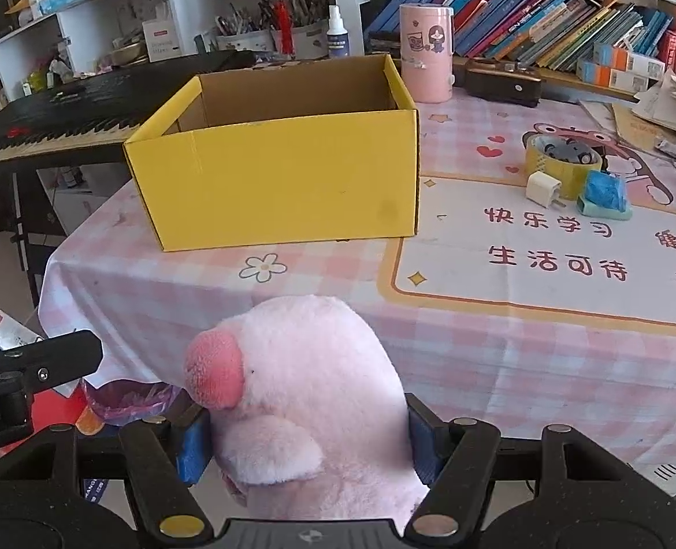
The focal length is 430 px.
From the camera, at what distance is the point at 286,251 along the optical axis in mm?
365

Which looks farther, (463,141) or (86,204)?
(86,204)

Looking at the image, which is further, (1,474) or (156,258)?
(156,258)

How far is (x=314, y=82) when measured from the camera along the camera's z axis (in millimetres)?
465

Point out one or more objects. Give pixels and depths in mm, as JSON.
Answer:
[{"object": "pink cylinder", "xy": [426, 51], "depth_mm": 581}, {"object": "yellow tape roll", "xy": [562, 158], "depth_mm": 399}, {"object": "pink plush pig", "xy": [301, 389], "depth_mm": 108}, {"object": "white charger plug", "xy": [543, 187], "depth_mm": 386}]

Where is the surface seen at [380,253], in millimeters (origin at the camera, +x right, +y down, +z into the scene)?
(35, -17, 355)

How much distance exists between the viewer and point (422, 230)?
375 millimetres

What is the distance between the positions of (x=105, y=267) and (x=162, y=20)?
2.659 feet

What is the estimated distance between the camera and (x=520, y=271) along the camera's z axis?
1.078 feet

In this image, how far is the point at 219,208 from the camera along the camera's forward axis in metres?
0.348

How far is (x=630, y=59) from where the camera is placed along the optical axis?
22.84 inches

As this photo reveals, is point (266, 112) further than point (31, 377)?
Yes

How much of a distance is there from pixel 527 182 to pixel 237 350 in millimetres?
377

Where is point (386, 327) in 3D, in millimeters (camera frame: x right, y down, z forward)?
(35, 38, 309)

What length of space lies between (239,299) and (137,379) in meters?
0.299

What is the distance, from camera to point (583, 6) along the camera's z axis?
597 mm

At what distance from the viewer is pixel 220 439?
10.6cm

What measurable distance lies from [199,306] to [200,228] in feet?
0.224
